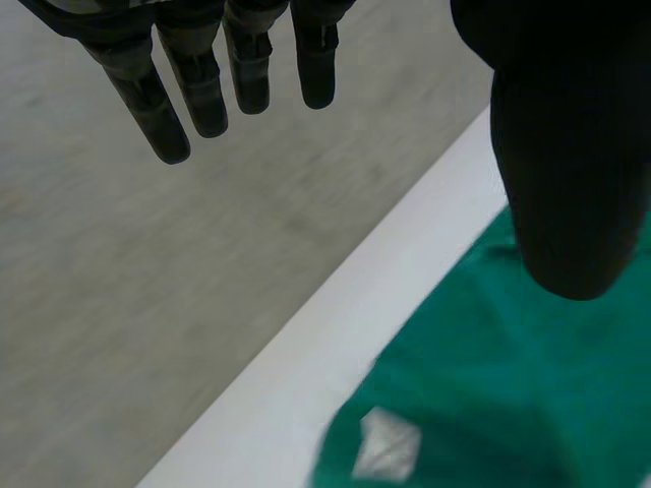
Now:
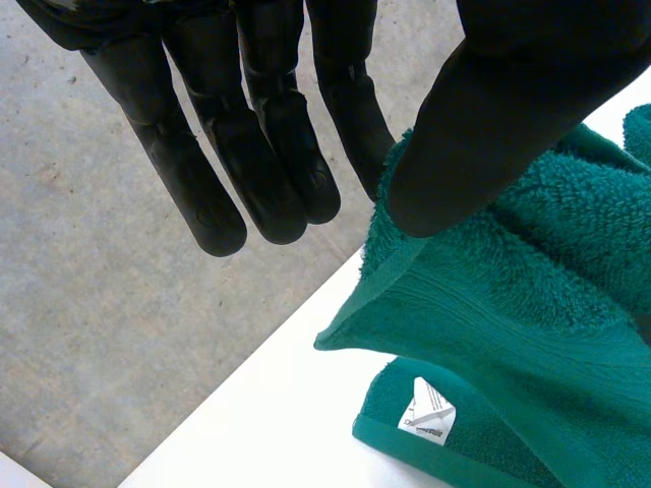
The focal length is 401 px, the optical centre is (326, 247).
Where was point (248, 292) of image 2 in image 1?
[224, 317]
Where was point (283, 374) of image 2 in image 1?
[264, 400]
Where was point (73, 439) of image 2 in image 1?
out of view
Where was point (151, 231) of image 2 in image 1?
[118, 256]
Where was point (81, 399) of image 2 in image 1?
[38, 447]
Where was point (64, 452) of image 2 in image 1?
out of view
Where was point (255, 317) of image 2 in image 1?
[232, 344]
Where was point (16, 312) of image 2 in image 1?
out of view
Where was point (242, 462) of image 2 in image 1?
out of view
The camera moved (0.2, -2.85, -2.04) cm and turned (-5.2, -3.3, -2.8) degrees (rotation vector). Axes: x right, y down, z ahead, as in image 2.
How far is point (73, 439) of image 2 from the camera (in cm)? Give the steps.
Match in image 1: out of view, so can't triangulate
Depth ≈ 60.3 cm
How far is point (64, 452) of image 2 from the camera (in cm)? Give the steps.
Match in image 1: out of view, so can't triangulate
Depth ≈ 60.0 cm
